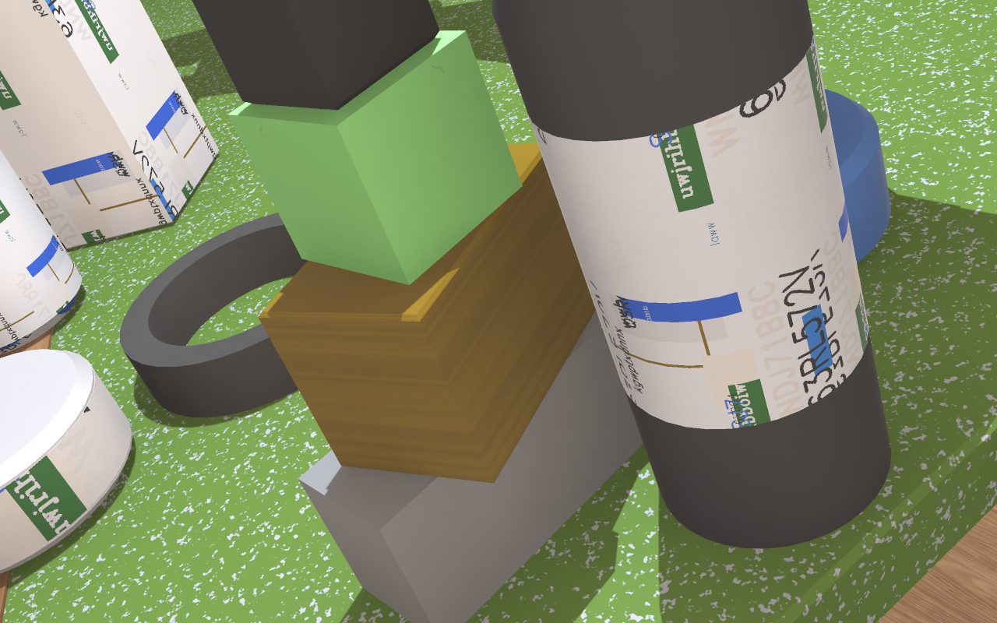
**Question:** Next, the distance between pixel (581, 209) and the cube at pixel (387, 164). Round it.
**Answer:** Around 4 cm.

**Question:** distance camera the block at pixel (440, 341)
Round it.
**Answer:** The block at pixel (440, 341) sits about 24 cm away.

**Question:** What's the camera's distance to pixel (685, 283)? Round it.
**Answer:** The depth is 23 cm.

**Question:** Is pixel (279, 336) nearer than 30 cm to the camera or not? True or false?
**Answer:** true

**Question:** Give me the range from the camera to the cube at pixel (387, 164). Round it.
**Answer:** The depth is 23 cm.

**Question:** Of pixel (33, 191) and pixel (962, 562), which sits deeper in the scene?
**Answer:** I'd go with pixel (962, 562).

